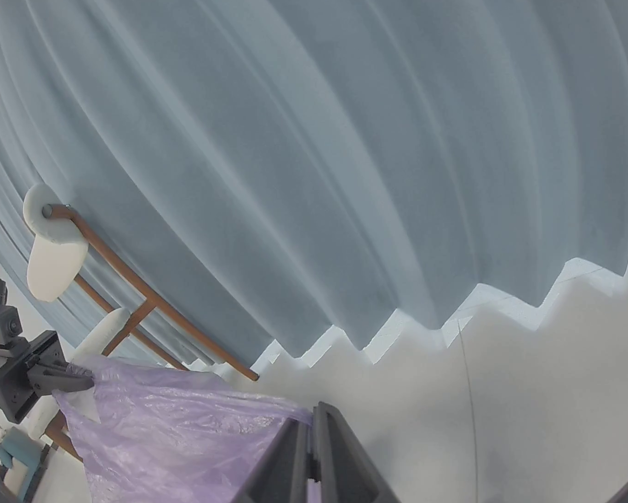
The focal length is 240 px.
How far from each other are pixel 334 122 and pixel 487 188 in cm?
24.8

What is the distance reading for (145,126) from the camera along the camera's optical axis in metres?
0.40

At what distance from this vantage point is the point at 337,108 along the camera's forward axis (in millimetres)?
274

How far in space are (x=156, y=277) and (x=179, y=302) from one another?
86 mm

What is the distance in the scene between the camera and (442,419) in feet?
0.96

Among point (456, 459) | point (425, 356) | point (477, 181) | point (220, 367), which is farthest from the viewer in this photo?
point (220, 367)

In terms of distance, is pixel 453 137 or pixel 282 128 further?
pixel 282 128

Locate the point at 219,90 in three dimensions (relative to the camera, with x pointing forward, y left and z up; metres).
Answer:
(0.325, 0.142, 0.250)

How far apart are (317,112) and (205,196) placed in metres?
0.28

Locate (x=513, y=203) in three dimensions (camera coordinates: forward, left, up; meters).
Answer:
(0.288, -0.289, 0.081)

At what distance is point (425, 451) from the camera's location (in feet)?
0.87

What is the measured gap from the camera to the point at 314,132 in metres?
0.34

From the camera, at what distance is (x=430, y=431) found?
0.947 feet

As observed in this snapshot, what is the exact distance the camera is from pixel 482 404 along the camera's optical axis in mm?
273

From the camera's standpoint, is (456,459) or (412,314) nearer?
(456,459)

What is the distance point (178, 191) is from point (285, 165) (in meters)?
0.23

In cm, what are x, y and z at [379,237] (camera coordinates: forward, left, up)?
(38.8, -10.6, 2.5)

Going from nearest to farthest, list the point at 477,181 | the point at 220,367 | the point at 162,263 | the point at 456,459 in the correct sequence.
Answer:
the point at 456,459
the point at 477,181
the point at 162,263
the point at 220,367

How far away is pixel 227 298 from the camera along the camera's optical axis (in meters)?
0.62

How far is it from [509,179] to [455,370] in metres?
0.32

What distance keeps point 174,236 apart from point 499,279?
2.377ft

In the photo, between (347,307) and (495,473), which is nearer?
(495,473)

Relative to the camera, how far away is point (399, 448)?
295 millimetres
